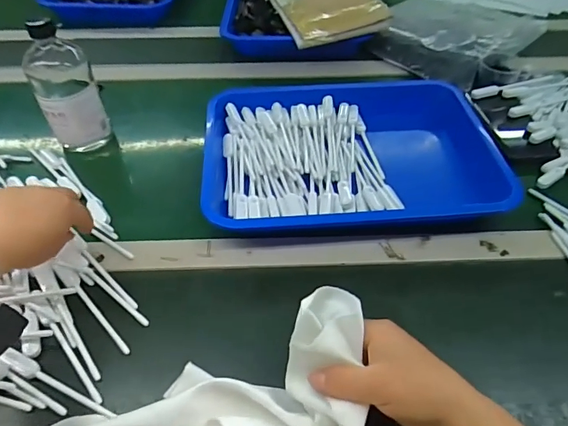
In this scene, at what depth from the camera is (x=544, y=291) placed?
0.447 m

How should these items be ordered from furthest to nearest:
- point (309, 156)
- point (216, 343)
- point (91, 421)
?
point (309, 156) → point (216, 343) → point (91, 421)

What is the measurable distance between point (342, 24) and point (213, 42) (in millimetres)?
259

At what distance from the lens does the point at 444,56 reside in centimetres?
71.5

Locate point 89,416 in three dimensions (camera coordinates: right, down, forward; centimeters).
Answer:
(-16.0, 16.8, 35.6)

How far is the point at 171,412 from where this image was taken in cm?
34.8

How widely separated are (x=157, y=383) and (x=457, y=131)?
19.63 inches

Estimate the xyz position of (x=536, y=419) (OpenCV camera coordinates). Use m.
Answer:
(0.215, 0.176, 0.366)

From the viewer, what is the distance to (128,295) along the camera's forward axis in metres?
0.445

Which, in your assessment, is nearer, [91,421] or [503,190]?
[91,421]

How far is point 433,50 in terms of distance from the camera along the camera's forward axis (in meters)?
0.721

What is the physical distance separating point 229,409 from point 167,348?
0.098 m

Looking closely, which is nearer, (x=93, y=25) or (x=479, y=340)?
(x=479, y=340)

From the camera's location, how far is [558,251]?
0.483m

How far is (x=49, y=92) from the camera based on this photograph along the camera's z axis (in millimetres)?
577

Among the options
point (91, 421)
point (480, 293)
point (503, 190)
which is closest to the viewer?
point (91, 421)

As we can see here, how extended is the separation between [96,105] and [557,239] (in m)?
0.591

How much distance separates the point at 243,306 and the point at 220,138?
0.846ft

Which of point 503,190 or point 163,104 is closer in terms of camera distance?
point 503,190

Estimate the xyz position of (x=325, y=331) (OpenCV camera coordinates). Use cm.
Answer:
(3.0, 8.8, 32.0)

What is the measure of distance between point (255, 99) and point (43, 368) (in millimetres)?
429

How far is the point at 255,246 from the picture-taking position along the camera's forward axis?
488 mm

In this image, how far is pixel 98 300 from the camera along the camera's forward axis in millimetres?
438
